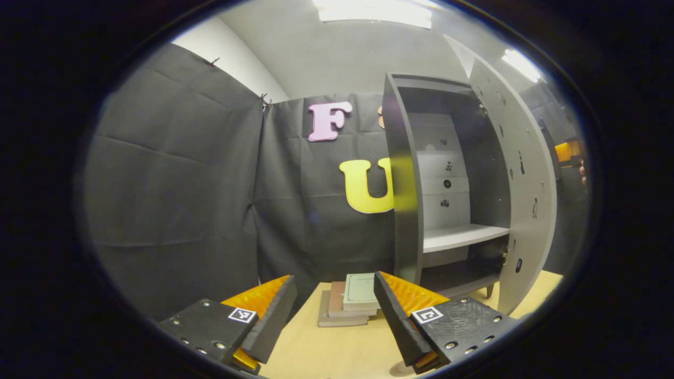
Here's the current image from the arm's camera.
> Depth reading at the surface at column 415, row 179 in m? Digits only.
0.415
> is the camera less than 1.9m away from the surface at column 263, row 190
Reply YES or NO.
YES.
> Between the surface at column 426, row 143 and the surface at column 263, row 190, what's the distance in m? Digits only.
0.940
